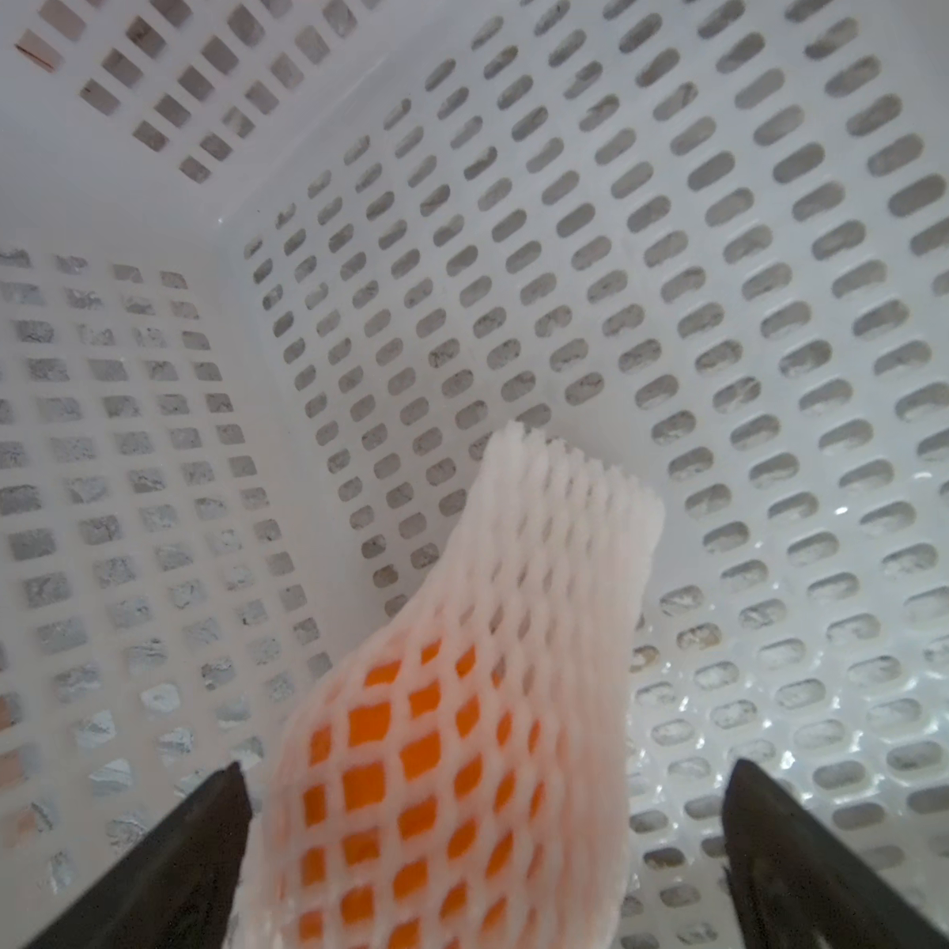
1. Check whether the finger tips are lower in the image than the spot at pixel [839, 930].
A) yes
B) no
B
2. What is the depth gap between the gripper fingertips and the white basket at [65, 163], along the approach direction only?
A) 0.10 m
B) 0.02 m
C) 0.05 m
A
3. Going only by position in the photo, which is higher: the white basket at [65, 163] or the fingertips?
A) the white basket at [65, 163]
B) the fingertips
A
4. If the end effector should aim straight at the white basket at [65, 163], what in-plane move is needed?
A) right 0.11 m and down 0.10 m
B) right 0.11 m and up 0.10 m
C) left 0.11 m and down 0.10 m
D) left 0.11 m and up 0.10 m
D
